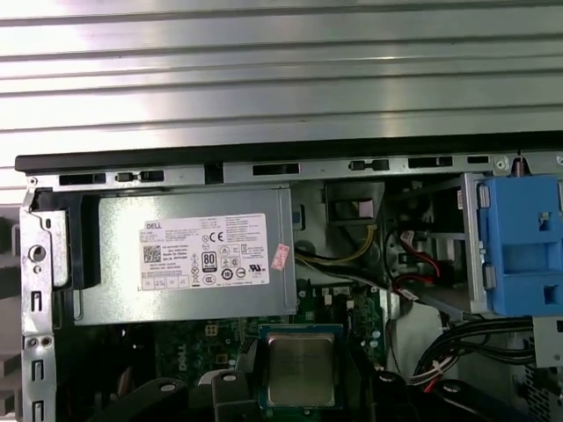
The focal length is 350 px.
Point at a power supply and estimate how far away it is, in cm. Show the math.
Pixel: (186, 255)
Opposite edges: (100, 260), (277, 250)
Span in pixels = √((277 - 100)² + (260 - 250)²) = 177 px
Actual span ≈ 10.7 cm
Distance = focal length · actual span / span in pixels = 350 · 10.7 / 177 = 21.2 cm
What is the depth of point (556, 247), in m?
0.203
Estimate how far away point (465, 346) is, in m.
0.285
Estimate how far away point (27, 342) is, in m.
0.192
